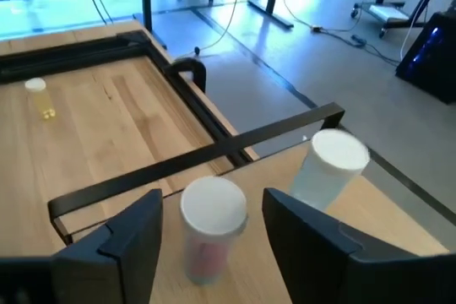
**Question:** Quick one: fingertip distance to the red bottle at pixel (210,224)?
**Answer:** 0.012 m

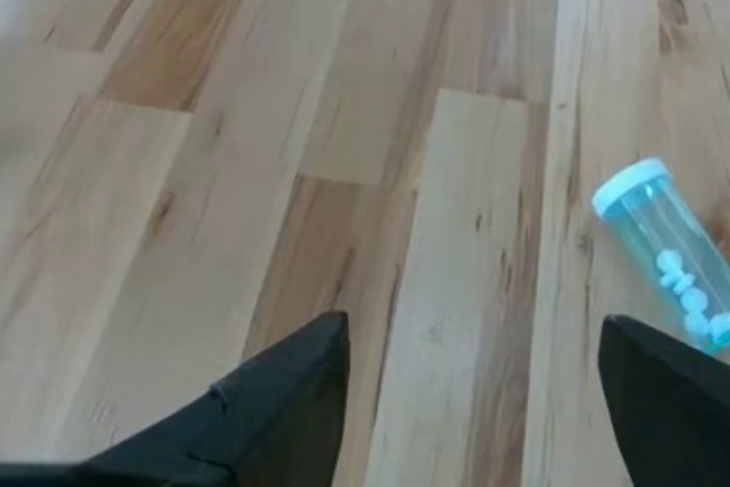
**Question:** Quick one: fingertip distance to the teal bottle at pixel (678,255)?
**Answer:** 0.116 m

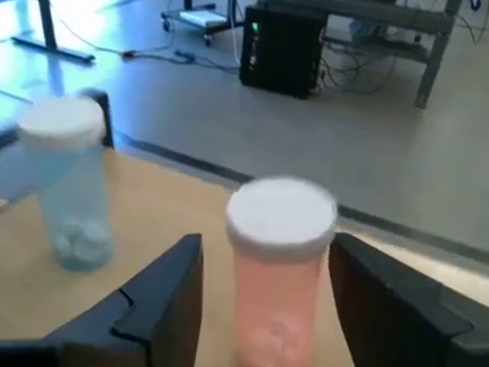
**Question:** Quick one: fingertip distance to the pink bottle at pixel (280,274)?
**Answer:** 0.010 m

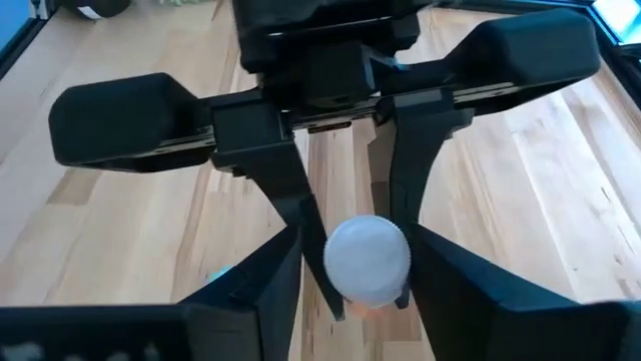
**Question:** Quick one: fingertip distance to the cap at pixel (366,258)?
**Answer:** 0.011 m

